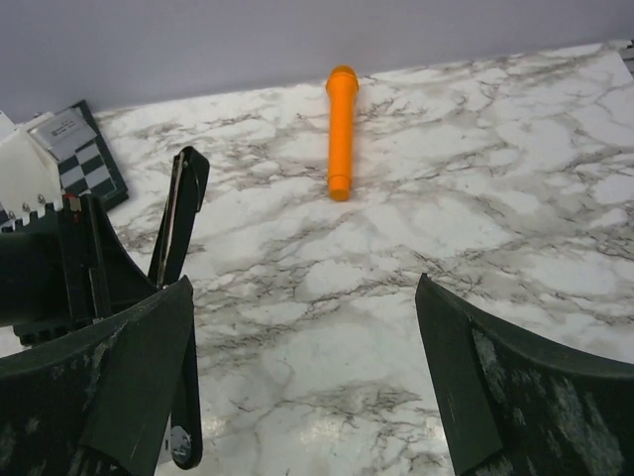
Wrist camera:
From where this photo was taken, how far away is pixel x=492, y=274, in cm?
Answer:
roughly 40.0 cm
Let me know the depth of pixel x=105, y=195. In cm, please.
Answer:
roughly 56.8 cm
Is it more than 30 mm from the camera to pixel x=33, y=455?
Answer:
yes
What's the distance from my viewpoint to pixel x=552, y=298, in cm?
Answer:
roughly 37.3 cm
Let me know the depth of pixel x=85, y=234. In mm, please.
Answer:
roughly 254 mm
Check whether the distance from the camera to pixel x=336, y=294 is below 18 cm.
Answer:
no
